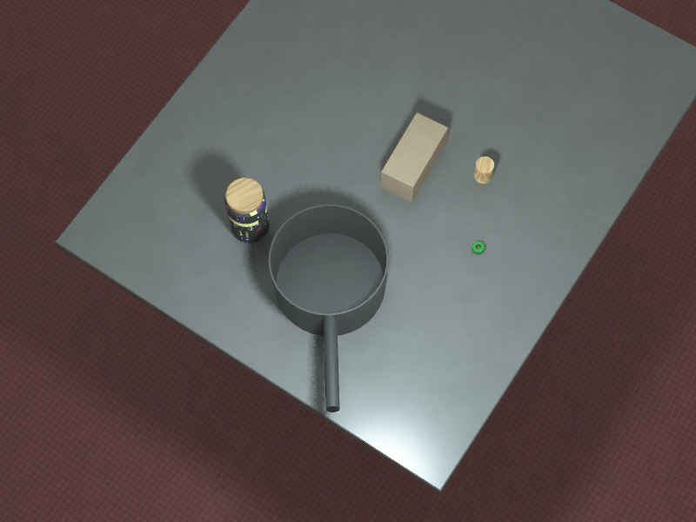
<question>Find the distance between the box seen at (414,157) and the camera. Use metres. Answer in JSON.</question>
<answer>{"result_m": 2.41}</answer>
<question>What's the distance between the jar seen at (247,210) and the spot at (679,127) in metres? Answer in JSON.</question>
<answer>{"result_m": 1.44}</answer>
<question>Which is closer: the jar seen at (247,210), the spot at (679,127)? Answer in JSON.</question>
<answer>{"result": "jar seen at (247,210)"}</answer>
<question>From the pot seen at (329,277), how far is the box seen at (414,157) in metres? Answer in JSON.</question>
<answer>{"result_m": 0.26}</answer>
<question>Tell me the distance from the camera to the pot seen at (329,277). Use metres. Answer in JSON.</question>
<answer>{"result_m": 2.39}</answer>
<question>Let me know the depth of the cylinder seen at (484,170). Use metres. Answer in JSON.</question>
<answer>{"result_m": 2.42}</answer>
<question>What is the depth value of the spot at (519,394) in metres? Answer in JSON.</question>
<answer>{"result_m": 3.09}</answer>
